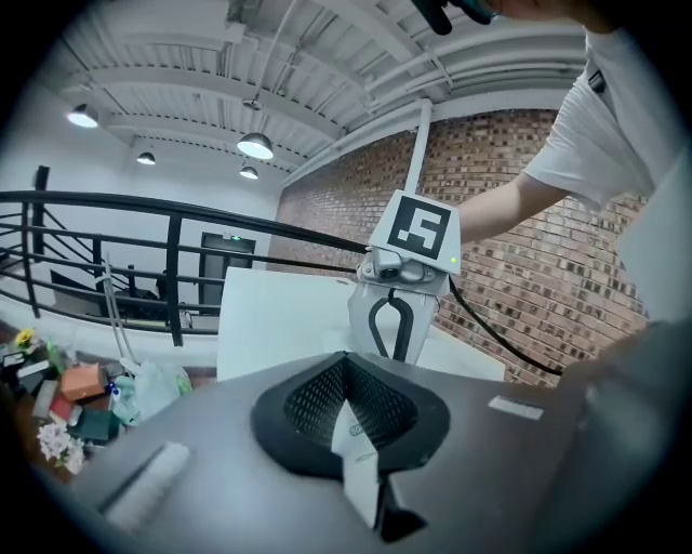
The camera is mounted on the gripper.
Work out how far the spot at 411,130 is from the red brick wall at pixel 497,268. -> 1618 mm.
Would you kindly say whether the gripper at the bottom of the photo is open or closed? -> The gripper's black fingers appear to be closed around a thin, pale object.
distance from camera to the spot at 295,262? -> 1092 mm.
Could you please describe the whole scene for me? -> This is a fisheye view of an indoor space with a brick wall, black railings, hanging lamps and a pale ceiling with exposed beams. In front is a black gripper with a thin, pale item between its fingers, and beyond it is a second, light-coloured gripper device with a black-and-white square marker, near the arm of a person in a white short-sleeved top. On the left, assorted items including flowers, boxes and a plastic bag are piled up.
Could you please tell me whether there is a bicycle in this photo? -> No, there is no bicycle in view.
